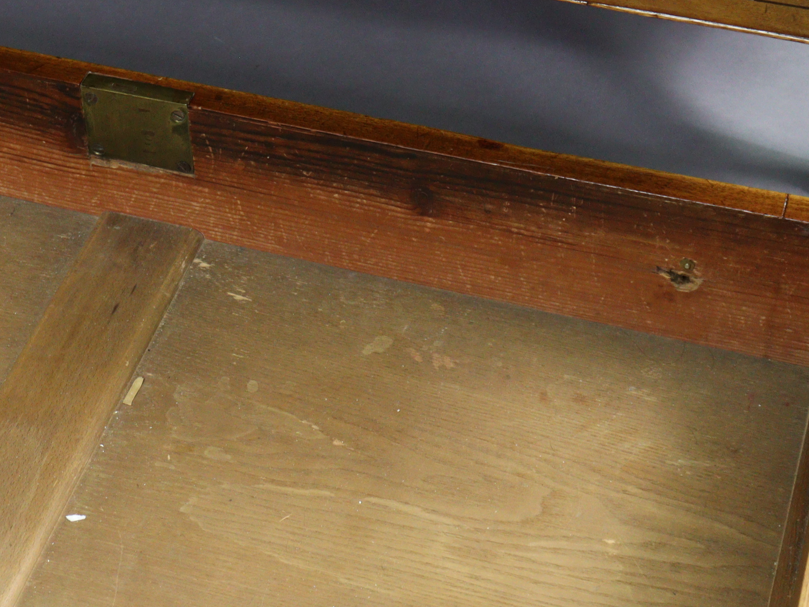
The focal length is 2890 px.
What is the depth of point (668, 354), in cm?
177.3
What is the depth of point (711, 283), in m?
1.74
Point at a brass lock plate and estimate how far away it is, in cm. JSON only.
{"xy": [138, 123], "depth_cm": 182.1}
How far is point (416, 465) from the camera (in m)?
1.74
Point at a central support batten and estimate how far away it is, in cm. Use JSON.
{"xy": [3, 502], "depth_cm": 172.4}
